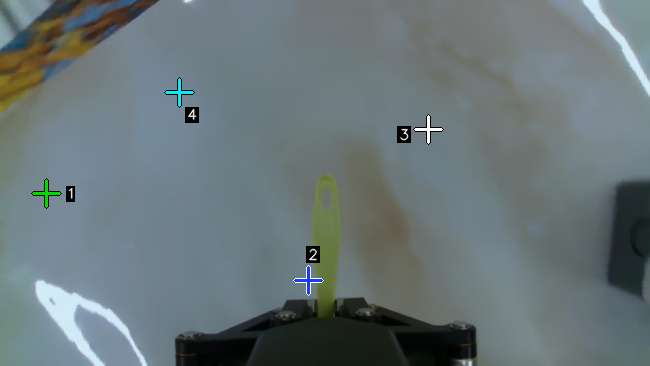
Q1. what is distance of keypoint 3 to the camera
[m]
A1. 0.335 meters

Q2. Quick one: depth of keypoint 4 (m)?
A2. 0.348 meters

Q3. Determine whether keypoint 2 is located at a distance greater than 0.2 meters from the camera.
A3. Yes

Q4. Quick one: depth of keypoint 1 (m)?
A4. 0.355 meters

